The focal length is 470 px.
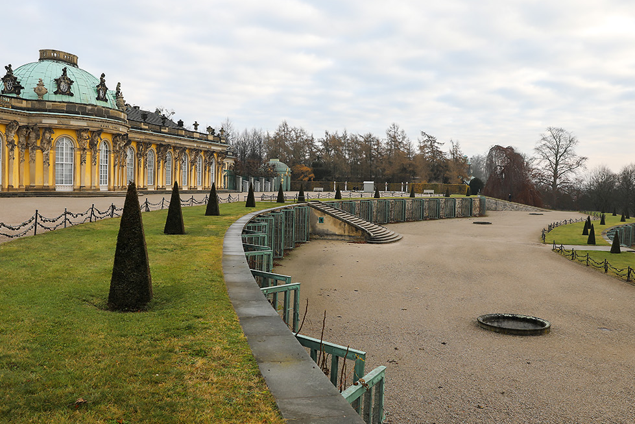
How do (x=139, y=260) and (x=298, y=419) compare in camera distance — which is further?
(x=139, y=260)

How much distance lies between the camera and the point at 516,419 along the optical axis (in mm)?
10430

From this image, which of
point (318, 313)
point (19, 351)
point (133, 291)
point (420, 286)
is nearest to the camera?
point (19, 351)

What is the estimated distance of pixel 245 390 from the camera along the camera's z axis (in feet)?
18.4

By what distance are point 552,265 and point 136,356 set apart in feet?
99.8

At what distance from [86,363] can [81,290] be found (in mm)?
4367

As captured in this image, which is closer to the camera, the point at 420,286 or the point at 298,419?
the point at 298,419

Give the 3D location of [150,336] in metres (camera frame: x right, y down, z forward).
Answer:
(-2.75, 2.04, 7.48)

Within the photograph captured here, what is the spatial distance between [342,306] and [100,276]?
1016 centimetres

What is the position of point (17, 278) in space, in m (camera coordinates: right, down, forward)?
(-7.01, 1.57, 10.40)

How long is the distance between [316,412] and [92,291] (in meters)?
7.05

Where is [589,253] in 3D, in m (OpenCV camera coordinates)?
(20.28, 3.11, 36.72)

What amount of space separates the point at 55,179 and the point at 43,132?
15.5ft

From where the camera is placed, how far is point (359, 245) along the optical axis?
3733 cm

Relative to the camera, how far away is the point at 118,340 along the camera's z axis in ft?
23.5

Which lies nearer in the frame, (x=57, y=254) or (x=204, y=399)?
(x=204, y=399)

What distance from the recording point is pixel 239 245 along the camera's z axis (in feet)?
55.3

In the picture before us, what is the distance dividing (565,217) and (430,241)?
4827 centimetres

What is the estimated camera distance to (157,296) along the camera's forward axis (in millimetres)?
10086

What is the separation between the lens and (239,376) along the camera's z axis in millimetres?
6039

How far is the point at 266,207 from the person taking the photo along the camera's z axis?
36.4 meters

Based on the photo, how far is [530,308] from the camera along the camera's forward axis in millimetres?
20557

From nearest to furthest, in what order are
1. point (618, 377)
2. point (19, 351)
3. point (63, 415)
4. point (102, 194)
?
point (63, 415) → point (19, 351) → point (618, 377) → point (102, 194)
